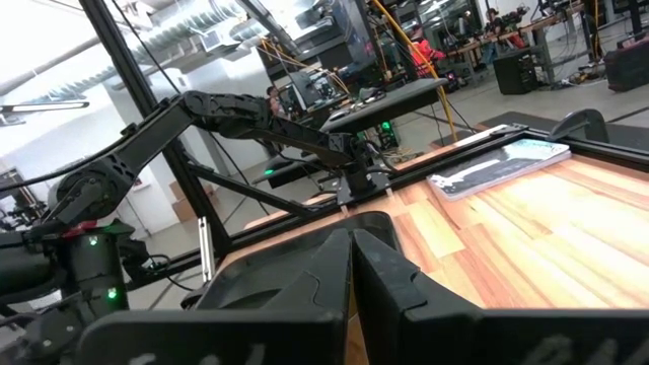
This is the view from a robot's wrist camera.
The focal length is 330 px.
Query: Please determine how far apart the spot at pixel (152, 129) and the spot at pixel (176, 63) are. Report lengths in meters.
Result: Estimated: 4.685 meters.
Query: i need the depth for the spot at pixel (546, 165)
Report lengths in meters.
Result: Roughly 0.544 meters from the viewpoint.
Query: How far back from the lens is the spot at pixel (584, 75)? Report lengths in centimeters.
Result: It's about 369.7 centimeters away.
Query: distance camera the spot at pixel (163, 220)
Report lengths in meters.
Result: The spot at pixel (163, 220) sits about 5.288 meters away.
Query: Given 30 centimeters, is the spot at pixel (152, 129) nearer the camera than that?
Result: nope
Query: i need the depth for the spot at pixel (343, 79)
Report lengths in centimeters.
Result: Approximately 387.2 centimeters.
